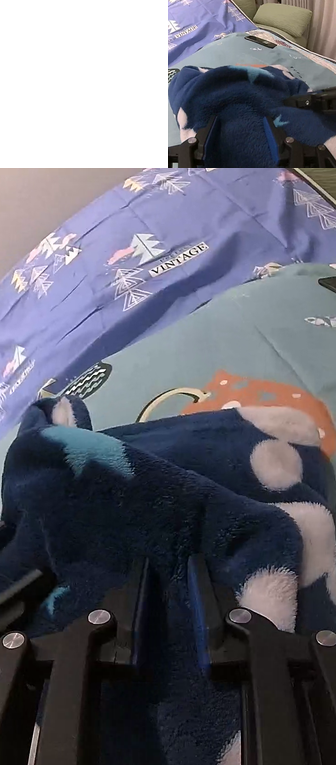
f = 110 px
distance camera to the black phone @ (261, 41): 51.9 cm
farther of the spot at (190, 38) and the dark blue fleece garment @ (230, 103): the spot at (190, 38)
farther target (the spot at (201, 89), the spot at (211, 49)): the spot at (211, 49)
the spot at (284, 116) depth estimate: 11.7 cm
the spot at (268, 105) depth: 12.5 cm
measured depth of the spot at (220, 22): 71.7 cm
depth of the spot at (284, 104): 14.6 cm
